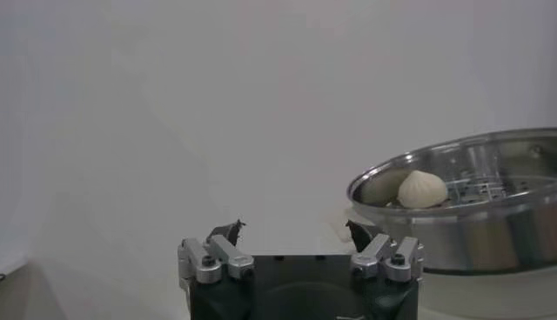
What is the distance between the camera and the baozi located at [422, 189] in cm? Leave out the unit.
45.3
Compute the depth of the point at [147, 258] in camera coordinates. Give it in cm. Leave out the unit.
65.0
Please report the distance between the lens and the point at [115, 43]. Give it in cm. Leave out the unit.
58.4
Which is closest to the camera between the point at [435, 247] and the point at [432, 62]?
point at [435, 247]
What is the distance between the camera and the point at [104, 269] in cm? Leave out the unit.
64.1
Roughly how far is the baozi located at [422, 189] from the point at [432, 62] in the actual scene in cm? Leave out the unit.
37.7
What's the distance from my viewpoint to the point at [61, 184] in cm? Leave out the unit.
60.5
How far does the point at [96, 150] sit from the point at [115, 43] in cm? Leave out the unit.
22.7
